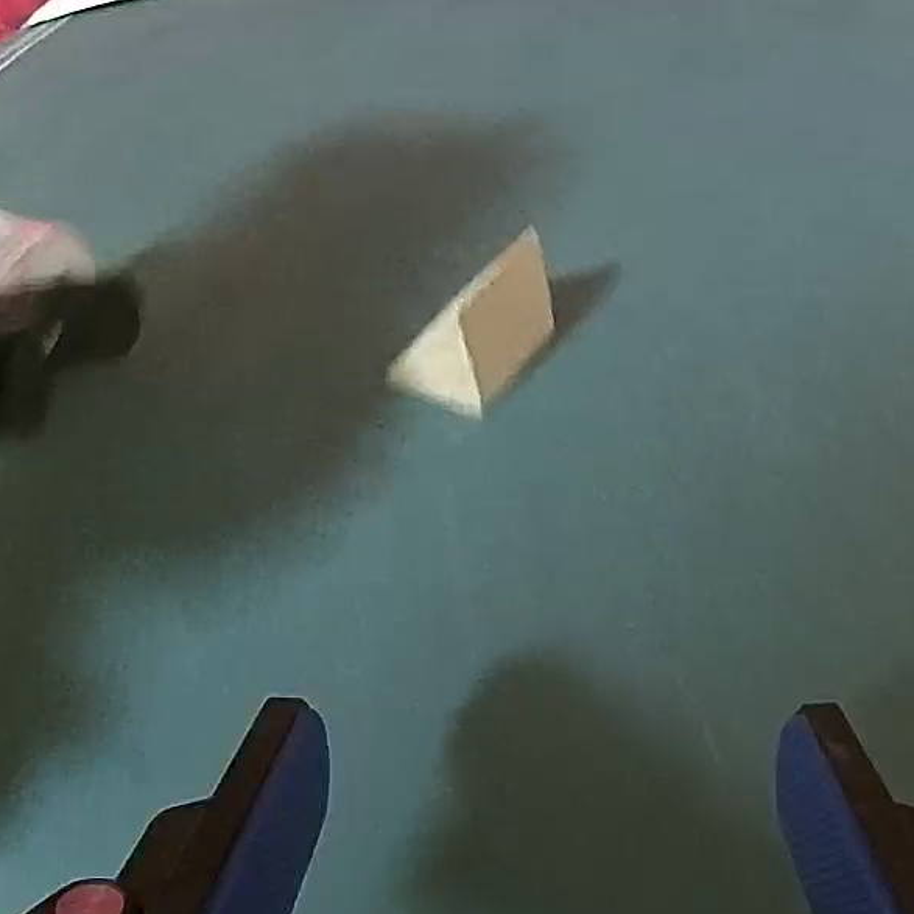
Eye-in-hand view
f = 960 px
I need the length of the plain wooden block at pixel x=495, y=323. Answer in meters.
About 0.036 m, I think.
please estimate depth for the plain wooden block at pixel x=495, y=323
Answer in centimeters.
19.3 cm or so.
